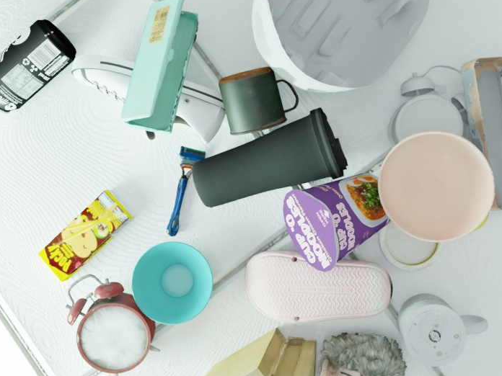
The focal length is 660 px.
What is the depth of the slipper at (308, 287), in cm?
97.4
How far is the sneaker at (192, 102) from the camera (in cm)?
99.5
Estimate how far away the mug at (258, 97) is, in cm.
94.9
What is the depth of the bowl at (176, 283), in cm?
99.9
